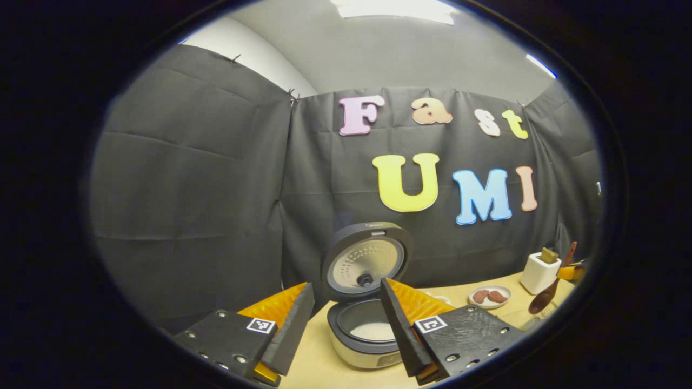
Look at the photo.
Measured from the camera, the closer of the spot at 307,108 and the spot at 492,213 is the spot at 492,213.
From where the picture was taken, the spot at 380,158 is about 909 millimetres away.
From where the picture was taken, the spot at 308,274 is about 916 millimetres away.
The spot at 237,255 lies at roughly 649 millimetres from the camera.
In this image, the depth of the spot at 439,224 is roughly 778 millimetres.
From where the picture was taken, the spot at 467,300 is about 477 millimetres away.
